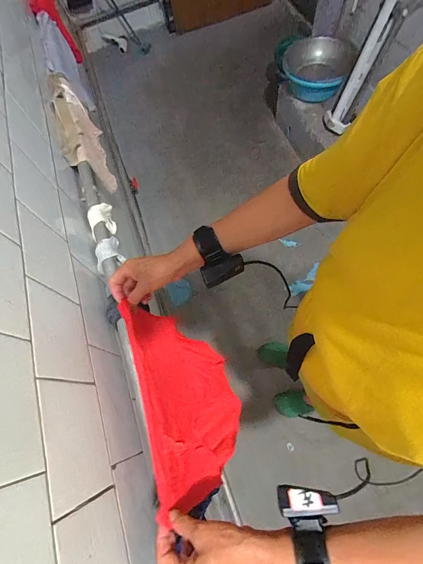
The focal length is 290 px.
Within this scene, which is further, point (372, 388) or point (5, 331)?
point (5, 331)

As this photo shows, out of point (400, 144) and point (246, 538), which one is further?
point (246, 538)

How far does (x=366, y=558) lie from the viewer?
0.303 m

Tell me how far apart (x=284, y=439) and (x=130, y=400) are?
0.821m

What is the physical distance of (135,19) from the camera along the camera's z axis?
6.823ft

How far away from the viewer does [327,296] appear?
1.245ft

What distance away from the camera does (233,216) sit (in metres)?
0.463

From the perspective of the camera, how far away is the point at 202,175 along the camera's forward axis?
169.5 centimetres

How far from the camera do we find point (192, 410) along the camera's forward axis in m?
0.583

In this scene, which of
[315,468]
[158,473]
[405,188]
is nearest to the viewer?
[405,188]

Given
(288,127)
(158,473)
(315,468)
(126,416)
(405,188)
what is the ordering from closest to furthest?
(405,188), (158,473), (126,416), (315,468), (288,127)

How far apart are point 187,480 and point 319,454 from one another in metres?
0.881

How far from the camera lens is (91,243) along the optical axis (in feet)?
2.519

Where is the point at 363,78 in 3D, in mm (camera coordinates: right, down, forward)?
(649, -873, 1248)

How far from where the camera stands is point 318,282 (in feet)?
1.377

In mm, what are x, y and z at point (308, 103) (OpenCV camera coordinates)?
(523, -963, 1570)

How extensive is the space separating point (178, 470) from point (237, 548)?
0.156m

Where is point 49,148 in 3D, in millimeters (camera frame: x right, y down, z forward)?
(-402, -332, 724)

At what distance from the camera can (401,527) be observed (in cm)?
32.0

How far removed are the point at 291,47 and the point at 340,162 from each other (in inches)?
63.21

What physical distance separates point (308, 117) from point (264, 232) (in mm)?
1381

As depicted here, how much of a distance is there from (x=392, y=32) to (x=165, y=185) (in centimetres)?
118.5

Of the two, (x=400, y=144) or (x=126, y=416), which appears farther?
(x=126, y=416)
